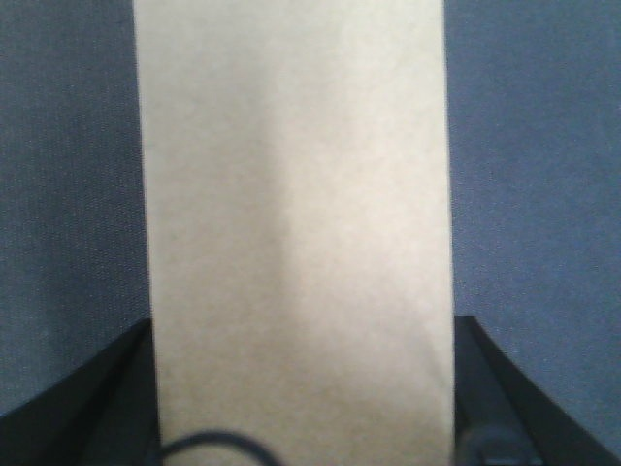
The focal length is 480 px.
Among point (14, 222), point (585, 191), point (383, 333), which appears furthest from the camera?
point (585, 191)

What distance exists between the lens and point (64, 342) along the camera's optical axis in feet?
0.866

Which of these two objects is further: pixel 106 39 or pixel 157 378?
pixel 106 39

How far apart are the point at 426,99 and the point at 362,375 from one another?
0.047 meters

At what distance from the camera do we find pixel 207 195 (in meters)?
0.081

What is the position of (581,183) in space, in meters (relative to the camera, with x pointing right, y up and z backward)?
(0.189, 0.020, -0.327)

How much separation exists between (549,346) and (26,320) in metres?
0.314

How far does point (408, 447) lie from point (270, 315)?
1.22 inches

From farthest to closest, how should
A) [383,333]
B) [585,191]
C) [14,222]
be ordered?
[585,191] > [14,222] > [383,333]

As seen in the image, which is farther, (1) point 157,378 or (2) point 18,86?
(2) point 18,86

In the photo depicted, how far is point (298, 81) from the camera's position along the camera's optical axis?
0.264 ft

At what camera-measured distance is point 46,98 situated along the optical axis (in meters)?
0.273

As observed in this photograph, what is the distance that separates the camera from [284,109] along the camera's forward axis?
3.17 inches

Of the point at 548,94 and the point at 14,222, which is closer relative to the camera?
the point at 14,222

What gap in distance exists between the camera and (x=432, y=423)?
0.262ft

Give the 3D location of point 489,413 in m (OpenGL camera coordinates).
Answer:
(0.031, -0.032, -0.079)

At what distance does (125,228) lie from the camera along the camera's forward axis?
0.272 m

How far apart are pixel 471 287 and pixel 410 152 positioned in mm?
250

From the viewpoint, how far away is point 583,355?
0.316 meters

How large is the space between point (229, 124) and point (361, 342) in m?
0.042

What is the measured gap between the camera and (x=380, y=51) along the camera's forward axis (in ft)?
0.267

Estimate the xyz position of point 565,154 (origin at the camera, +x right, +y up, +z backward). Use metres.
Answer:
(0.178, 0.039, -0.327)
